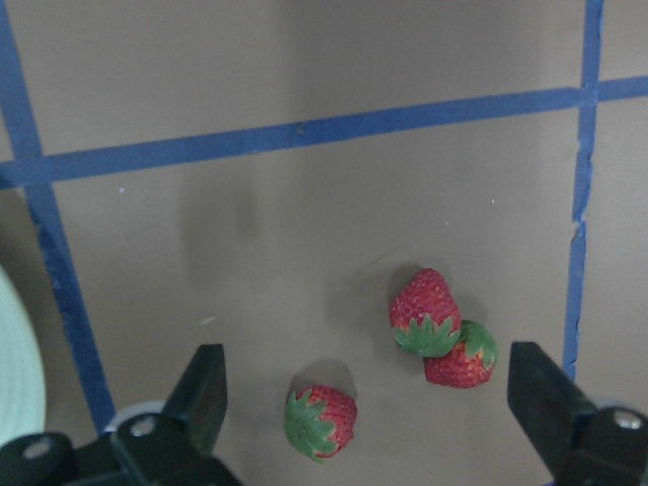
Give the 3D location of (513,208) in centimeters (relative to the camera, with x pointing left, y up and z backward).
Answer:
(-8.8, 1.6, -22.8)

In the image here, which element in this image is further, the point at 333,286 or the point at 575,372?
the point at 575,372

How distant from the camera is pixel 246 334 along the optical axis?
21.1cm

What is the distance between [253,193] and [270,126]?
0.092ft

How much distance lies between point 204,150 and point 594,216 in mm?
195

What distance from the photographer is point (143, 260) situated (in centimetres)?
19.0

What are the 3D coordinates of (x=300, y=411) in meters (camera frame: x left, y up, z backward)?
(0.014, -0.075, -0.209)

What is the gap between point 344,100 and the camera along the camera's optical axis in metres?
0.193

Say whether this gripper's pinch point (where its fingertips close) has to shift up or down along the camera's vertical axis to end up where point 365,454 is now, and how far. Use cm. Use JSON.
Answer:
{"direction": "down", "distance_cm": 7.3}

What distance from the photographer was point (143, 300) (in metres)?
0.194

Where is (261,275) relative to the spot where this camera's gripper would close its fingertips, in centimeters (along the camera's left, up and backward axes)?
(4.2, 2.4, -4.5)

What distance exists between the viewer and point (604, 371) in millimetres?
277

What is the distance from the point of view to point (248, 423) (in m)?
0.224

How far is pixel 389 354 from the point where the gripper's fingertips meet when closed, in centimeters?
7.9

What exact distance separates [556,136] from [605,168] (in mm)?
36

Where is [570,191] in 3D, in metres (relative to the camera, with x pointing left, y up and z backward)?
(-0.118, 0.025, -0.235)

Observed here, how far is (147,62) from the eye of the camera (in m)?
0.171

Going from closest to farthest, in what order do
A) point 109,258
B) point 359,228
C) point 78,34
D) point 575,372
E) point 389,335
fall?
point 78,34, point 109,258, point 359,228, point 389,335, point 575,372

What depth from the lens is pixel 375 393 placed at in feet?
0.783

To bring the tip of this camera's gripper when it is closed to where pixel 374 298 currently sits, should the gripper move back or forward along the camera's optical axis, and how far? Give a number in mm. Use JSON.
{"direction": "forward", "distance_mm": 64}

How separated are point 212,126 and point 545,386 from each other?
0.143 m

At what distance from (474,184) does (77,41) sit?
0.170m

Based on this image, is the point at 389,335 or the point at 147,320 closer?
the point at 147,320

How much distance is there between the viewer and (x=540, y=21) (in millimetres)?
206

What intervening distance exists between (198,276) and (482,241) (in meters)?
0.133

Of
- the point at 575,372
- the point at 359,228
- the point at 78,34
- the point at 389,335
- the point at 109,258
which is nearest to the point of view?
the point at 78,34

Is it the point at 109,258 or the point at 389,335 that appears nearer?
the point at 109,258
